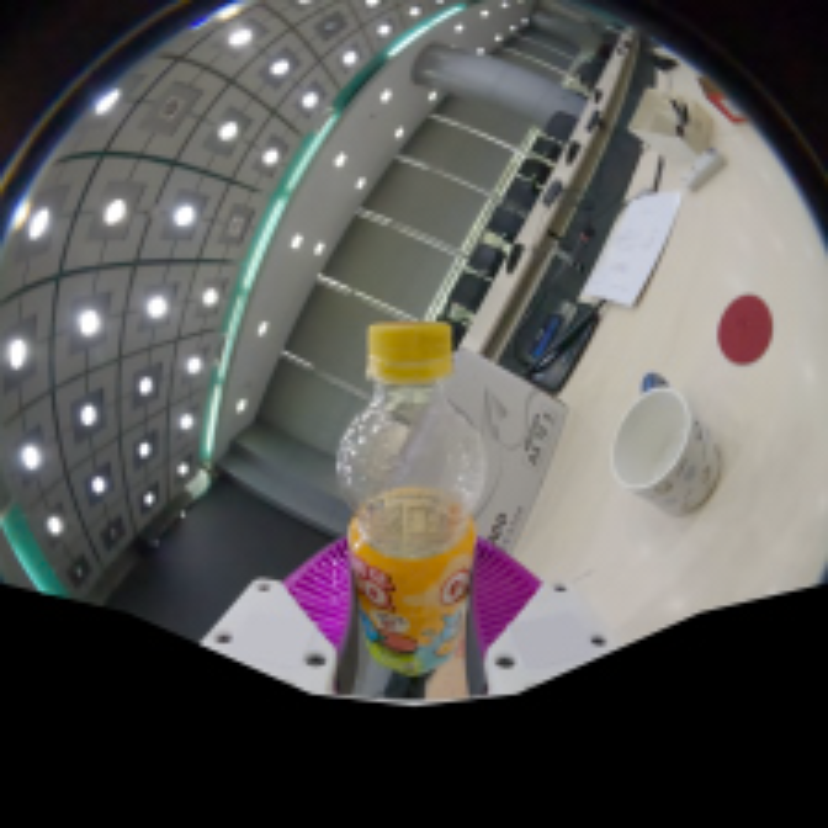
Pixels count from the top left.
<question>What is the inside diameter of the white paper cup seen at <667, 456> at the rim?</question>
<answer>Roughly 89 mm.</answer>
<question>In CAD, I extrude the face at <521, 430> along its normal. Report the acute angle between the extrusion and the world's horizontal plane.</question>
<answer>Roughly 2°.</answer>
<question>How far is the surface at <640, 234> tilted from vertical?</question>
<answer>Roughly 88°.</answer>
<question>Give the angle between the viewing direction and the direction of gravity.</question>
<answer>Roughly 86°.</answer>
